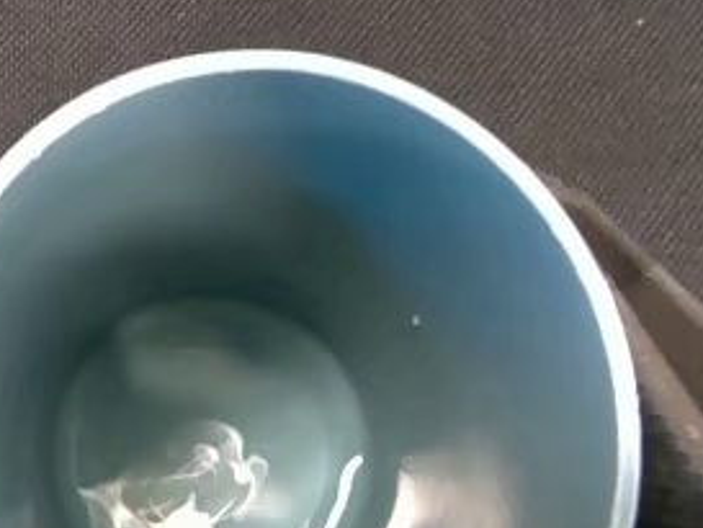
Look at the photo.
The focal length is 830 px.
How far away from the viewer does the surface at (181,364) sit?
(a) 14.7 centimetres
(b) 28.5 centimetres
a
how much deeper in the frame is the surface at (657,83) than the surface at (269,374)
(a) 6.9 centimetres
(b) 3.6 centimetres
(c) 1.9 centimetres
a
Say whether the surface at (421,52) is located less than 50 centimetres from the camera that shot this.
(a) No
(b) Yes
b
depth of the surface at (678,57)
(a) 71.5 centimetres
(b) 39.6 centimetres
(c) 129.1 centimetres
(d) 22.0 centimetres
d
